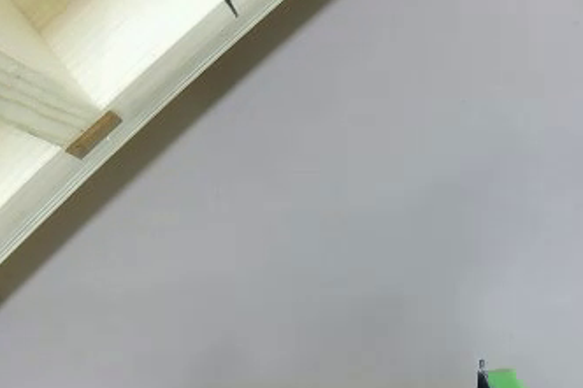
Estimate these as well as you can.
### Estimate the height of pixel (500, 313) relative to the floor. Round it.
Its height is 0 cm.

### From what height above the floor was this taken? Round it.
It's 25 cm up.

